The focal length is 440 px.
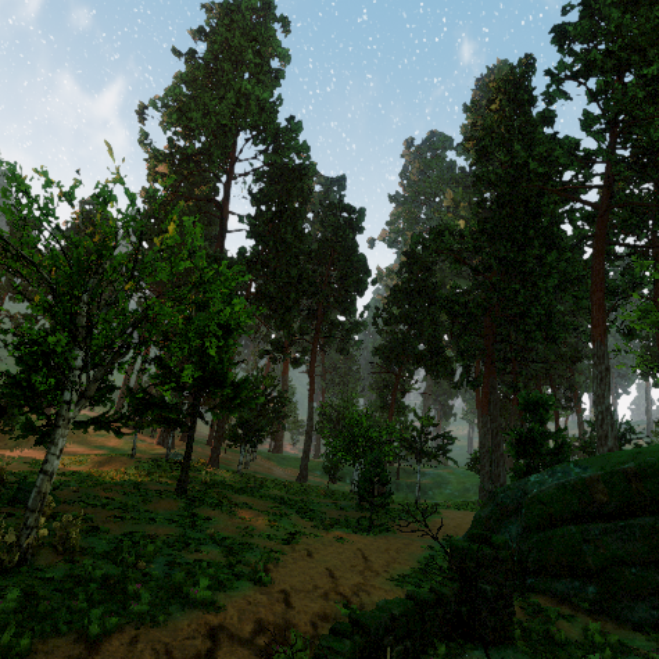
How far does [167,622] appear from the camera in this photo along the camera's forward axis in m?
8.54

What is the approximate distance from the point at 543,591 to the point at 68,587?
508 inches

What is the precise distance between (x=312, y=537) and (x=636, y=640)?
1040 centimetres

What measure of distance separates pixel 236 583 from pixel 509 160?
123ft

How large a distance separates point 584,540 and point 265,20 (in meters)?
63.7

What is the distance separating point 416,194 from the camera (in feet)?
269

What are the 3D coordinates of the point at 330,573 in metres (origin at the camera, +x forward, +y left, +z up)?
(13.65, 0.00, -7.66)

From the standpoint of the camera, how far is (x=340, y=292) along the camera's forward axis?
4864 centimetres

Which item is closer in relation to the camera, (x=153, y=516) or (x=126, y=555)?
(x=126, y=555)

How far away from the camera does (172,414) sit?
63.5 ft

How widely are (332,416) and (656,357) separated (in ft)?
131

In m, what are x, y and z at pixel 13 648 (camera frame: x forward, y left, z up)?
(6.50, 5.00, -5.04)

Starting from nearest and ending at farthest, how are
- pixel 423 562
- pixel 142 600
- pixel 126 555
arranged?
pixel 142 600 < pixel 126 555 < pixel 423 562

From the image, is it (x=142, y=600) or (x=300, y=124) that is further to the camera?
(x=300, y=124)

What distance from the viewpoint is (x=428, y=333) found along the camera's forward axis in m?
41.5

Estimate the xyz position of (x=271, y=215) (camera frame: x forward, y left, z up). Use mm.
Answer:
(40007, 5389, 10165)

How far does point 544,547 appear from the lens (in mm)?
13694

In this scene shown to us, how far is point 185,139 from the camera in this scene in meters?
41.4

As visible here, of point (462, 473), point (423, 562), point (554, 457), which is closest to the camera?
point (423, 562)

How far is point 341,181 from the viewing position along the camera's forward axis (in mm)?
69475

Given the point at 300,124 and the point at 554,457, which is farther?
the point at 300,124

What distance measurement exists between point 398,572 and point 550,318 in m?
24.0

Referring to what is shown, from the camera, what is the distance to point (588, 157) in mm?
34111
